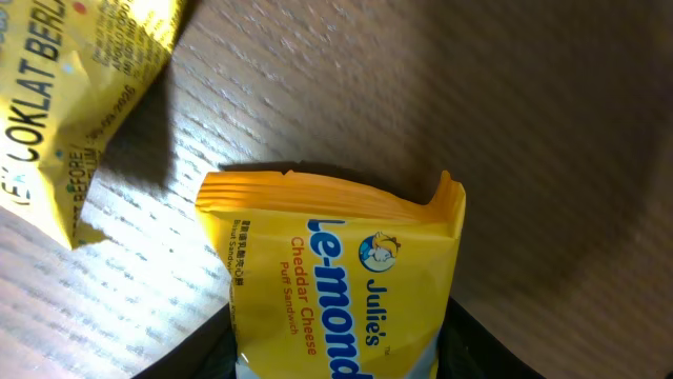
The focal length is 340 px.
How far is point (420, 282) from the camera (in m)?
0.071
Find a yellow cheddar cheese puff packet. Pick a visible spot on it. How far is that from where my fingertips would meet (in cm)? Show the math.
Where the fingertips would meet: at (336, 311), depth: about 9.5 cm
Yellow cheddar cheese puff packet: at (337, 264), depth: about 6.9 cm
Forward = object depth - fingertip depth = 6.9 - 9.5 = -2.6 cm
Right of the fingertips: about 0.0 cm
Down from the fingertips: about -1.9 cm
Straight-line distance = sqrt(forward^2 + right^2 + down^2) = sqrt((-2.6)^2 + 0.0^2 + (-1.9)^2) = 3.2 cm
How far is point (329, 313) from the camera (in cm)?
7.1
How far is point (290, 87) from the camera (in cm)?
8.3
